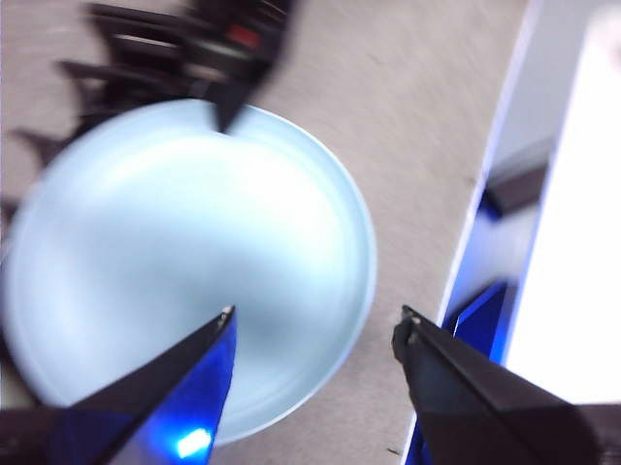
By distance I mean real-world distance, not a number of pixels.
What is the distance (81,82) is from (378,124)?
0.271 m

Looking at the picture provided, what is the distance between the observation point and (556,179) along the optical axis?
1.177 ft

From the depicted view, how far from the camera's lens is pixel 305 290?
1.003ft

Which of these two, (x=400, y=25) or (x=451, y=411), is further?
(x=400, y=25)

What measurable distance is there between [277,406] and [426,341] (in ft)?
0.660

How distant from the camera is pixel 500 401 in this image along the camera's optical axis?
0.079 metres

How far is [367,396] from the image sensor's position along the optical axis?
318mm

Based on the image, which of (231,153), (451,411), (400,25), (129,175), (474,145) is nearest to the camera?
(451,411)

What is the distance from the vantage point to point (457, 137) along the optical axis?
38.3cm

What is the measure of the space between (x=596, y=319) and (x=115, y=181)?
33.8 centimetres

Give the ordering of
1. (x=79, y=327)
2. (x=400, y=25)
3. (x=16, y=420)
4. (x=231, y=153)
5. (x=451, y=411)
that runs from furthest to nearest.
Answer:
(x=400, y=25)
(x=231, y=153)
(x=79, y=327)
(x=451, y=411)
(x=16, y=420)

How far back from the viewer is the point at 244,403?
28.1 centimetres

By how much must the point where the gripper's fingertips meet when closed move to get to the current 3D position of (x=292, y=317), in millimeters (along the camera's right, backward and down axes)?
(-18, -178, 28)

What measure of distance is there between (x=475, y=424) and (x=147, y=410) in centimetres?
6.0

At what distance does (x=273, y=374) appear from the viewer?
0.960 feet

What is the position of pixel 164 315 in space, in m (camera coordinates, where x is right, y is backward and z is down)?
(-0.094, -0.271, 0.050)

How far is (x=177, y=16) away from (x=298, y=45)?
0.128m

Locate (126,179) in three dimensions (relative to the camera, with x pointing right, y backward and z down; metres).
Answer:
(-0.123, -0.286, -0.035)

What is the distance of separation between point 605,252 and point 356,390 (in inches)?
8.28

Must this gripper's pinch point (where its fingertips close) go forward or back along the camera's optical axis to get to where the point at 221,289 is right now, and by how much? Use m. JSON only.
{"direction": "forward", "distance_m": 0.161}

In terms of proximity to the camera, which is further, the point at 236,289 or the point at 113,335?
the point at 236,289

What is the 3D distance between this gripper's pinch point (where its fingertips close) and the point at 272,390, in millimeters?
184

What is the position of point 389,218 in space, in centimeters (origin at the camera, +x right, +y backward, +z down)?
(5.9, -36.2, -1.2)

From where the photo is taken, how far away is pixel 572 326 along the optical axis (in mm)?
311

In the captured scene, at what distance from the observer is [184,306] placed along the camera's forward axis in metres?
0.276

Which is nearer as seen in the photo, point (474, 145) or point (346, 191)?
point (346, 191)

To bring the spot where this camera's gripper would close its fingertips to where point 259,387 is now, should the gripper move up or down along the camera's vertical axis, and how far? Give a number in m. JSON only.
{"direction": "down", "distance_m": 0.071}
